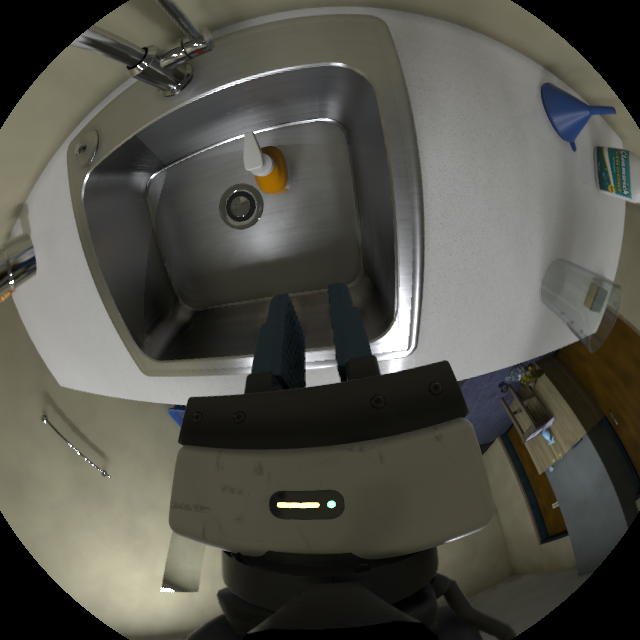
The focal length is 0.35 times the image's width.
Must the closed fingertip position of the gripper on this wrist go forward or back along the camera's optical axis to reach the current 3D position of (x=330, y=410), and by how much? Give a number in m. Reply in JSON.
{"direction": "back", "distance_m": 0.071}

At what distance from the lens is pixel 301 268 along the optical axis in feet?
1.432

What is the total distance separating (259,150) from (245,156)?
17mm

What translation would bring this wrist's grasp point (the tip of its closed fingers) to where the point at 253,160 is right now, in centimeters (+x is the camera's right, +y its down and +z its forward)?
(-7.1, -17.4, 6.8)

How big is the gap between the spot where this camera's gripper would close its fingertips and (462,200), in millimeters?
243

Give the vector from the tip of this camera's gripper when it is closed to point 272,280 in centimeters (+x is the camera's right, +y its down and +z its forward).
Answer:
(-9.5, -7.7, 31.8)

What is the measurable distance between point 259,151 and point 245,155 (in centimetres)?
1.7

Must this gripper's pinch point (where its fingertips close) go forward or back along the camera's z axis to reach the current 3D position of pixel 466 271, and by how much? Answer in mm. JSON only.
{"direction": "forward", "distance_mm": 128}

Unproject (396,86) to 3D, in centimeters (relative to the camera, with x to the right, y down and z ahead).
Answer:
(8.5, -25.9, 14.1)

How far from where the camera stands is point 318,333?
35.2 centimetres

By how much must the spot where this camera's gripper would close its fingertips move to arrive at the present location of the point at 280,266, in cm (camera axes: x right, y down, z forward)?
(-7.6, -10.3, 30.3)

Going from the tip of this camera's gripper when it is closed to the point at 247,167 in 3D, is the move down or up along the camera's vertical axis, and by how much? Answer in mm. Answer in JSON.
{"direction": "up", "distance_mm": 168}

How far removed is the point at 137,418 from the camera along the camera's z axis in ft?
4.094

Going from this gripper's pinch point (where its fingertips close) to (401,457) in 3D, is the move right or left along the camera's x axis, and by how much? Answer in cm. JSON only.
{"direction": "right", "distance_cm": 2.3}

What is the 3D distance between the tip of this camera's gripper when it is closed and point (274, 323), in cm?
3.5

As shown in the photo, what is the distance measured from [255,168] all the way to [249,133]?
4.6 centimetres

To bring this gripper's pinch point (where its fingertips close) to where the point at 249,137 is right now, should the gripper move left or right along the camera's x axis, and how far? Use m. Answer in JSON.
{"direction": "left", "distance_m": 0.076}

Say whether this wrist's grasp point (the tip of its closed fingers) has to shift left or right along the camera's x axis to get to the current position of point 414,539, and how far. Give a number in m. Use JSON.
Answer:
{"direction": "right", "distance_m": 0.024}

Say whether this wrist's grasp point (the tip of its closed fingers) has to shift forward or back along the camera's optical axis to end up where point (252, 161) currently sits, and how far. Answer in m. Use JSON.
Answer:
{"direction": "forward", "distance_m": 0.068}

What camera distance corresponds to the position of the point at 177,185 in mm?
334
